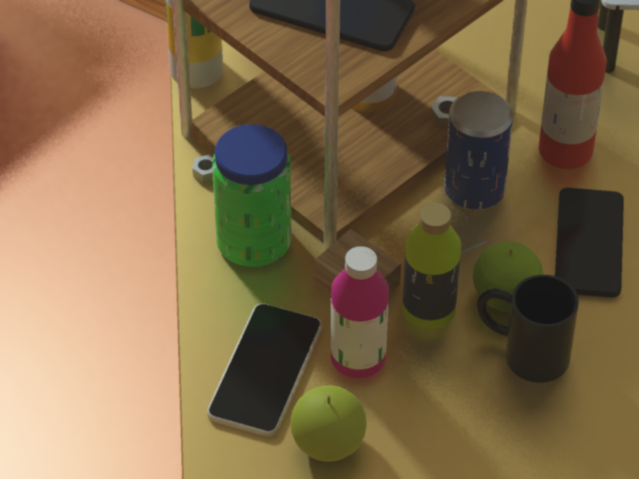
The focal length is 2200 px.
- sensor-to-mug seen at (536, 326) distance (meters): 2.12
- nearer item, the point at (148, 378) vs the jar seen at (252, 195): jar seen at (252, 195)
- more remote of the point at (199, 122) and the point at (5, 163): point at (5, 163)
